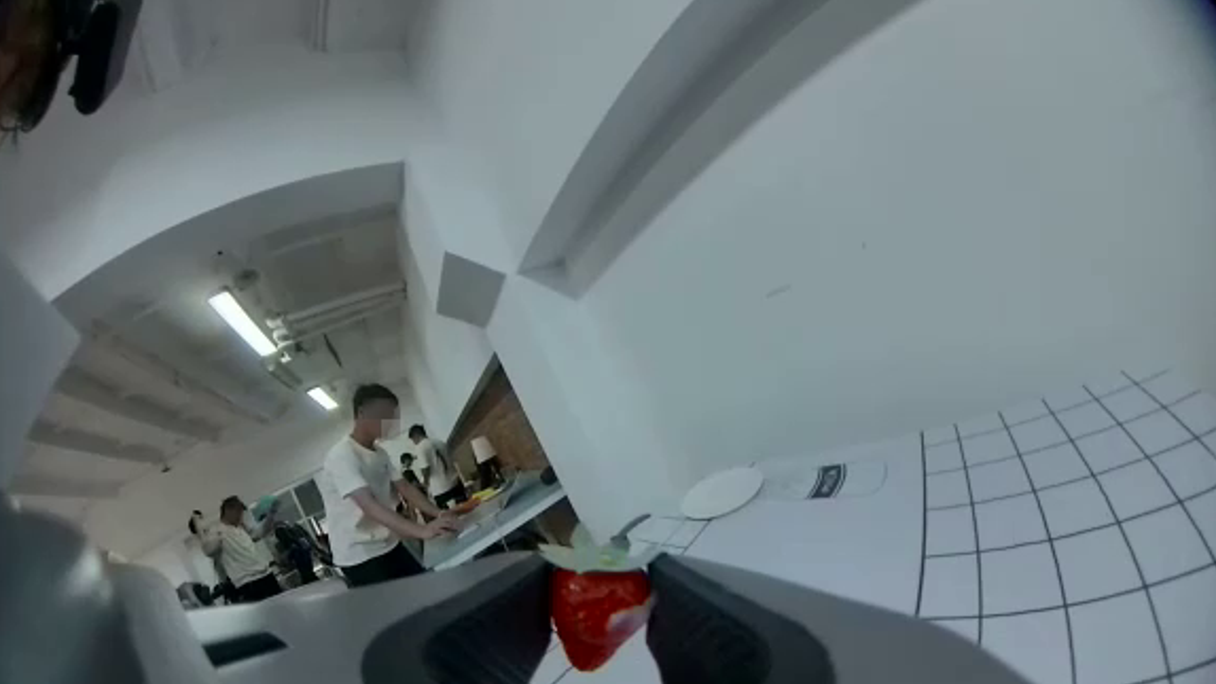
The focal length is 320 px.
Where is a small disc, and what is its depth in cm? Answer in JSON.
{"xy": [725, 494], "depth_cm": 51.6}
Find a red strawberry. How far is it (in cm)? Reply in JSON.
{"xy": [600, 617], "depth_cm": 8.9}
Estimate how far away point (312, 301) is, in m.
2.42
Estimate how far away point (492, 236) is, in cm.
94.3
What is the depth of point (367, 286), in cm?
272.3
